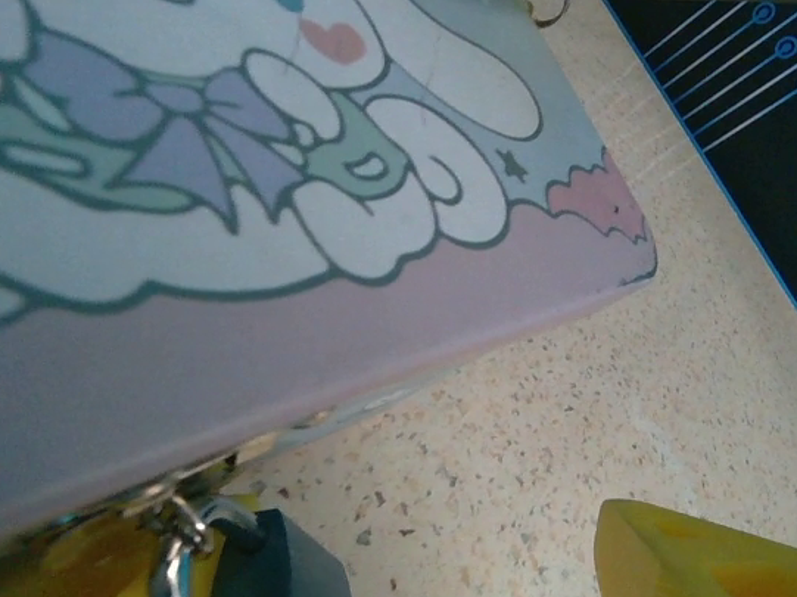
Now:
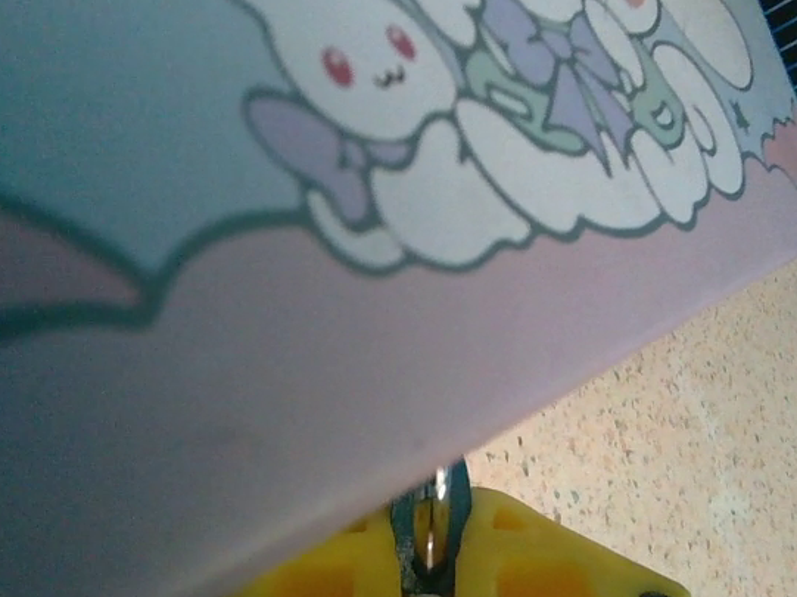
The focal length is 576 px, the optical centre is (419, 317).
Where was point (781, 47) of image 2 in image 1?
[684, 116]
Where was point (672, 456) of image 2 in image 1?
hidden
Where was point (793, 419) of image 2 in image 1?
[743, 490]
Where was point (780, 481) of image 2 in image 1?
hidden
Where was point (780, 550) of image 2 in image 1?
out of view
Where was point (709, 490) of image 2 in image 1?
hidden
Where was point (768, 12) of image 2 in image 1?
[665, 86]
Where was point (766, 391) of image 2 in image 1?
[707, 464]
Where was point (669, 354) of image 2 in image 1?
[585, 444]
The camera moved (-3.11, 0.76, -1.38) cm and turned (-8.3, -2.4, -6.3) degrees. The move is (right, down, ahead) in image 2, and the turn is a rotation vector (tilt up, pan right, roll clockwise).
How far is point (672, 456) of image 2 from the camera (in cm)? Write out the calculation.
Match in image 1: hidden, so can't triangulate
Depth ≈ 19.2 cm
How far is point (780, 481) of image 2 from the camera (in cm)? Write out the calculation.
Match in image 1: hidden, so can't triangulate
Depth ≈ 24.6 cm
